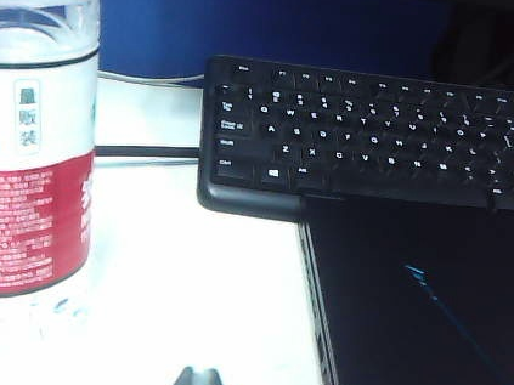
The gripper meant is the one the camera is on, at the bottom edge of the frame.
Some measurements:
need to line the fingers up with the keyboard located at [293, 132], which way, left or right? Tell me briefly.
Right, as far as I can tell.

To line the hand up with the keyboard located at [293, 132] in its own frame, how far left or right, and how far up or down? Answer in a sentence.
It's 0.035 metres to the right and 0.096 metres down.

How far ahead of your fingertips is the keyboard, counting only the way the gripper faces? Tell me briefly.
The keyboard: 0.281 metres.

